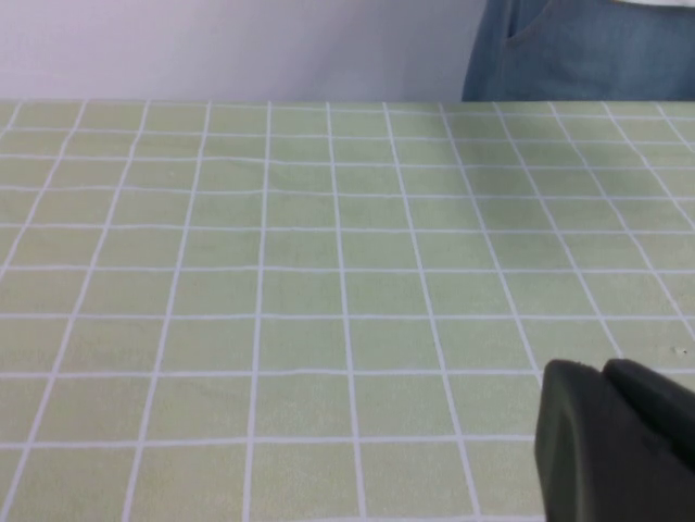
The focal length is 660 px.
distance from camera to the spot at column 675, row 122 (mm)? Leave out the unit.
568
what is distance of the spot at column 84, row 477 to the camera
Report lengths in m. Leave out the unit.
0.285
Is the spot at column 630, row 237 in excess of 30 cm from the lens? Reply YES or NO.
YES
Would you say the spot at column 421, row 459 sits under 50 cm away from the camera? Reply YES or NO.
YES
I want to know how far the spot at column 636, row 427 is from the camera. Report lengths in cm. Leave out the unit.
8.6
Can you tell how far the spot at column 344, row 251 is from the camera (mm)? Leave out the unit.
411
